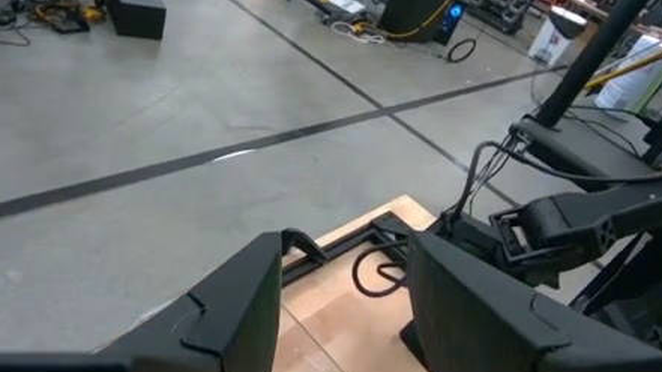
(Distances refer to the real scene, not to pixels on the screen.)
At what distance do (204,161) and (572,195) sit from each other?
193.0 cm

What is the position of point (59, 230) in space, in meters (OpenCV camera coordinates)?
(-0.957, 0.157, 1.658)

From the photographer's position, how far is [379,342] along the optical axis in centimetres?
66.1

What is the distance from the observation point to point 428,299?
0.094 meters

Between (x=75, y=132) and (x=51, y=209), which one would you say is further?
(x=75, y=132)

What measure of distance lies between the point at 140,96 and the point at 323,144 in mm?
1022

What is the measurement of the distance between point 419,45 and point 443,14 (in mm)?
435

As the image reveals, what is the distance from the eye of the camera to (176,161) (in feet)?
7.170

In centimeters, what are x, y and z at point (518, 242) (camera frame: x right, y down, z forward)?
(20.2, 6.0, 54.0)

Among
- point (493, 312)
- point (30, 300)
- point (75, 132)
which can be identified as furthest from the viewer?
point (75, 132)

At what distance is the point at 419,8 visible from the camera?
15.295 ft

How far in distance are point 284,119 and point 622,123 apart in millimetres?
1850

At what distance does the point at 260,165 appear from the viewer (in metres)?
2.387

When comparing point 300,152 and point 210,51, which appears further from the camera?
point 210,51

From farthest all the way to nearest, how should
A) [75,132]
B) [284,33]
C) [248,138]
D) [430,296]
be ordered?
[284,33] > [248,138] > [75,132] > [430,296]

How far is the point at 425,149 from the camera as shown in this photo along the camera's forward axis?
3.172 metres

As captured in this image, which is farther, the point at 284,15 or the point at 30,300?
the point at 284,15

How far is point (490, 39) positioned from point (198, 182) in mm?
4837

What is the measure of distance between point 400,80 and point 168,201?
2.476 m

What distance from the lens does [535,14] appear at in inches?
251.11

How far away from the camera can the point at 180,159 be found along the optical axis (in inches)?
86.96

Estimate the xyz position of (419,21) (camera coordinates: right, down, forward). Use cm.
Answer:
(86.2, -161.3, 475.3)

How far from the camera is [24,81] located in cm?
223.2
